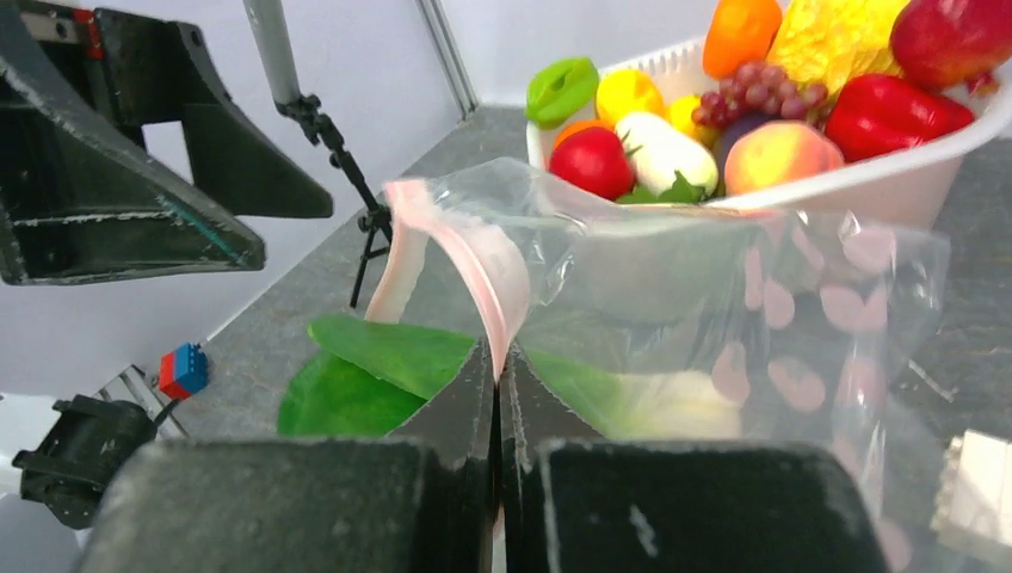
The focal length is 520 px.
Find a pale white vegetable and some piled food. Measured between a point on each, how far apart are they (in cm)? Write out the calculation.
Pale white vegetable: at (665, 152), depth ≈ 42.5 cm
Piled food: at (834, 72), depth ≈ 42.7 cm
Gap in the image plane ≈ 15.8 cm
Depth gap = 42.7 - 42.5 = 0.2 cm
Distance = √(gap in the image plane² + depth gap²) = √(15.8² + 0.2²) = 15.8 cm
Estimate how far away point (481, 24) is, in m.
0.876
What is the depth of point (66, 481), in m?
0.390
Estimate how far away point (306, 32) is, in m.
0.771
